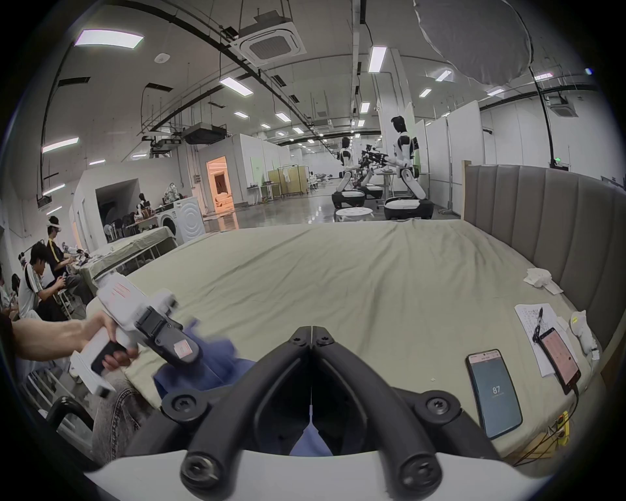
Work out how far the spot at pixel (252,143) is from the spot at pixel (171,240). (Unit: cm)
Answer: 648 centimeters
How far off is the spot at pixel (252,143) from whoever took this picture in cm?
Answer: 661 centimeters
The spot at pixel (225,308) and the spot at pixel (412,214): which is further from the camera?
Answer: The spot at pixel (412,214)
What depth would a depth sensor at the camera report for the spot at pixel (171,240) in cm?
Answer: 186 centimeters
